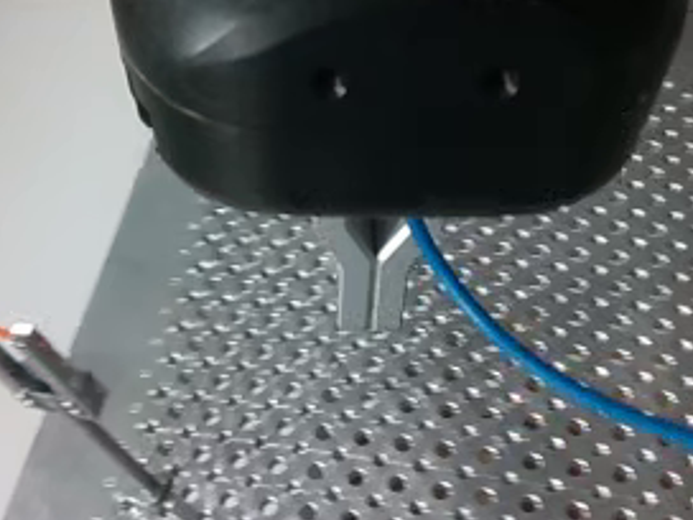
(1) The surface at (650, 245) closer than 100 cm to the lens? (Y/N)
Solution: Y
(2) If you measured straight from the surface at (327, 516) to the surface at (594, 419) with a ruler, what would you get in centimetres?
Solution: about 13.5 cm
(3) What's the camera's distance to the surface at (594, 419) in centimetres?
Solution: about 37.4 cm
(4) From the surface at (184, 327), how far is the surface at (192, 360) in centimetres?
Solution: about 2.3 cm
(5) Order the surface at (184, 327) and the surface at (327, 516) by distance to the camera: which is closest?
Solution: the surface at (327, 516)
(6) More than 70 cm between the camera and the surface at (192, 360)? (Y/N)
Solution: N
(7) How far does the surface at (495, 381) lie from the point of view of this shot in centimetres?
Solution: about 39.5 cm
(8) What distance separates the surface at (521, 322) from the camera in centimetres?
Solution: about 40.7 cm
